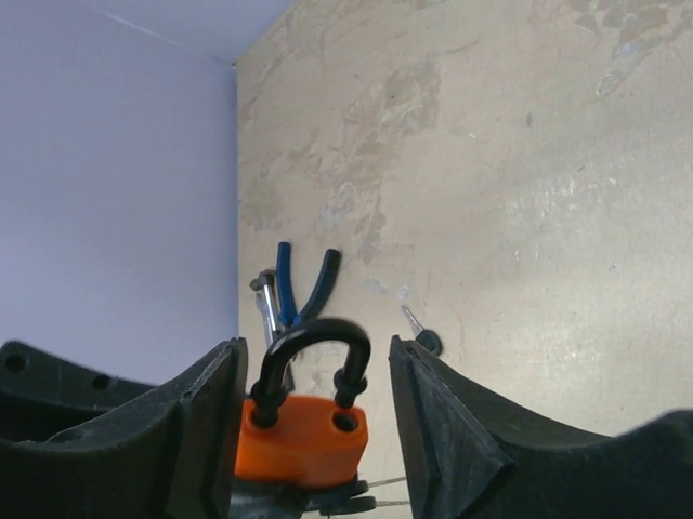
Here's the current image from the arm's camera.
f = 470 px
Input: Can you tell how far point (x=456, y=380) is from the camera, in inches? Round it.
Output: 4 in.
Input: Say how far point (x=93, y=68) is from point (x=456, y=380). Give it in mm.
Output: 756 mm.
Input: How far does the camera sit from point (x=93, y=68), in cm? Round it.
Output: 67 cm.
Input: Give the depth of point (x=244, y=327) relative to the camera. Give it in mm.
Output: 695 mm.
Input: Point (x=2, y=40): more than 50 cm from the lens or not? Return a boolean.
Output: True
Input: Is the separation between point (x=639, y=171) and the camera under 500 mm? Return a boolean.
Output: True
